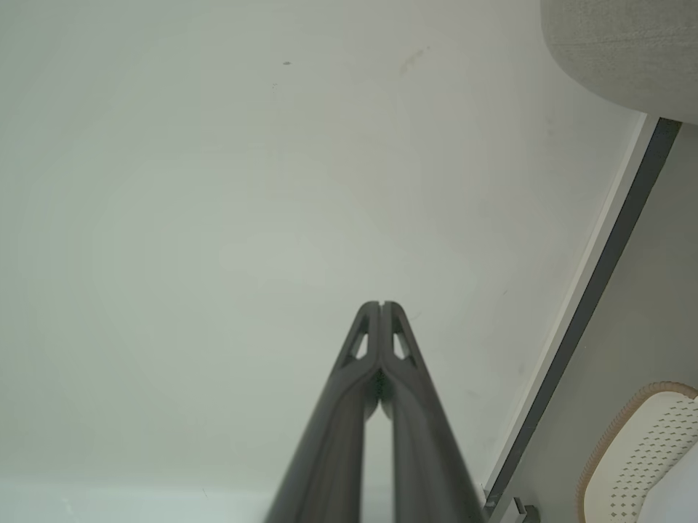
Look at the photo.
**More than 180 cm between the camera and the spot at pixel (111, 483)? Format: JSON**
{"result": false}

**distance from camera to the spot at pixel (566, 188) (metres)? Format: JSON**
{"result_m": 0.557}

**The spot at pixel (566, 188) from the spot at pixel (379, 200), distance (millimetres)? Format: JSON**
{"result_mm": 307}

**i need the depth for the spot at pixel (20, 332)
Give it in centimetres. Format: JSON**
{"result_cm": 71.1}

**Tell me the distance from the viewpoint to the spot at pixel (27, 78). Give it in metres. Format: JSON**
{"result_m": 0.517}

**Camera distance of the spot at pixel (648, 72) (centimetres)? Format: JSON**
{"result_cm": 23.4}

